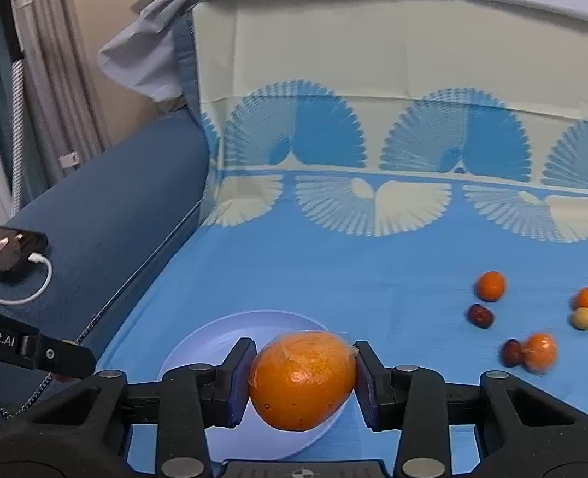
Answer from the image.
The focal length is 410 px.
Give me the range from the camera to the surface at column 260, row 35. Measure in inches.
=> around 26.8 inches
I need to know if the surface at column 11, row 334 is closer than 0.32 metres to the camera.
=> yes
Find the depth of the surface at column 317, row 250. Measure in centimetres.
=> around 60.6 centimetres
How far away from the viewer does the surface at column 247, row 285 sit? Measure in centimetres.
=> around 55.5 centimetres
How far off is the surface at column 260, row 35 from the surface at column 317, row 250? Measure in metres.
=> around 0.408 metres
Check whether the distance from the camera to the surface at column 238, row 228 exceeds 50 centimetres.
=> yes
